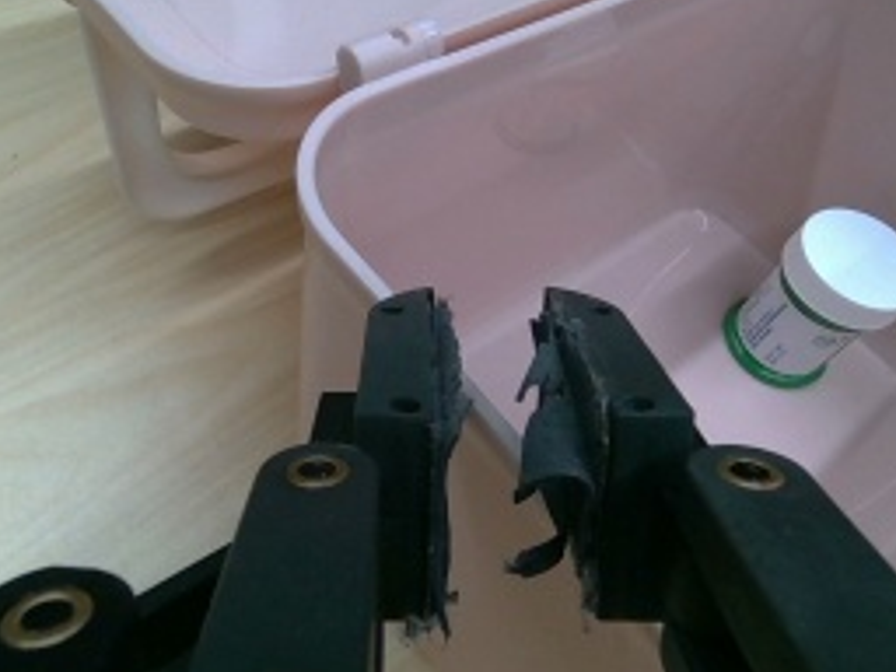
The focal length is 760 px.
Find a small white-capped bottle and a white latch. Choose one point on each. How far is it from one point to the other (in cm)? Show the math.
Small white-capped bottle: pixel (841, 288), depth ≈ 23.1 cm
White latch: pixel (404, 47), depth ≈ 14.1 cm
Offset across the image ≈ 13.7 cm
Depth offset = 23.1 - 14.1 = 9.0 cm
Total distance = √(offset across the image² + depth offset²) = √(13.7² + 9.0²) = 16.4 cm
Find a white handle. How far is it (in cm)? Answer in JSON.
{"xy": [187, 173], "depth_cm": 23.6}
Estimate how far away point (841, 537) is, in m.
0.061
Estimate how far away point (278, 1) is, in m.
0.214
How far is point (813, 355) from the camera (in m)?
0.256
